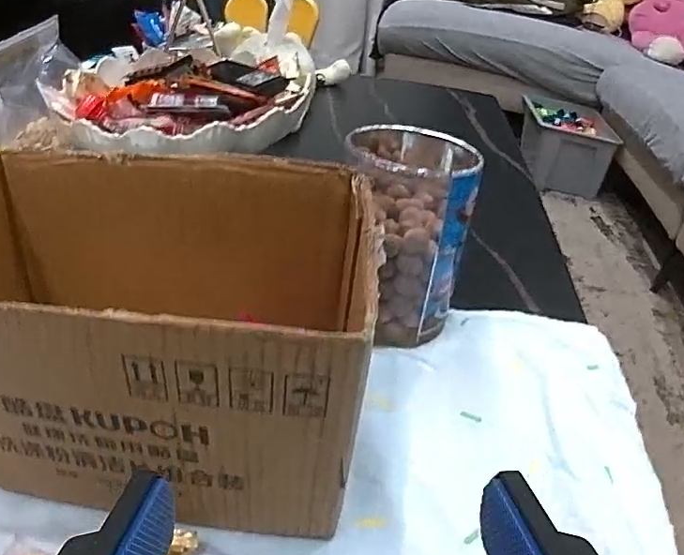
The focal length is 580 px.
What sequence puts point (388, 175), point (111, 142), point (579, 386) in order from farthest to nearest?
point (111, 142)
point (579, 386)
point (388, 175)

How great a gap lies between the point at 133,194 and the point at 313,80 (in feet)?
1.171

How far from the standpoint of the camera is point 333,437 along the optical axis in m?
0.233

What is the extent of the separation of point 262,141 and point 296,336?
0.359m

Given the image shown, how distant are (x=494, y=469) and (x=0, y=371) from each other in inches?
11.20

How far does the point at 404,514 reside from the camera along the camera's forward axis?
1.009 feet

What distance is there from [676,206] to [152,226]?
124.4cm

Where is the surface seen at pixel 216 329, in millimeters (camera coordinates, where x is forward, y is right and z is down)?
(200, -44, 18)

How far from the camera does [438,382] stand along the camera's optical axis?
1.308 ft

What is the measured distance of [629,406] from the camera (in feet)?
1.316

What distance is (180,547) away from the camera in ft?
0.856

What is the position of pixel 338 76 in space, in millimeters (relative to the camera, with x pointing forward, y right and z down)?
(955, -5, -347)

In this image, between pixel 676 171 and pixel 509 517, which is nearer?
pixel 509 517

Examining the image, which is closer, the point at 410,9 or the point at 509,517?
the point at 509,517

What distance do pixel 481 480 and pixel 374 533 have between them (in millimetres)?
79

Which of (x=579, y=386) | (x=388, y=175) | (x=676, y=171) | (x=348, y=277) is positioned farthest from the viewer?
(x=676, y=171)

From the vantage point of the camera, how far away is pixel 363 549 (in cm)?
28.5

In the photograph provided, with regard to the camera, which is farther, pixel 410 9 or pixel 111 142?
pixel 410 9

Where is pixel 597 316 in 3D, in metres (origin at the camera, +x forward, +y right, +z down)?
(1.175, 0.557, 0.077)

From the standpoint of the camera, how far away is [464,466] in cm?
34.0

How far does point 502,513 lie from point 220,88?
1.609ft

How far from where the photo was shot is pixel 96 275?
36.3 centimetres

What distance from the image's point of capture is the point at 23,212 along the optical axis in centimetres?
33.6
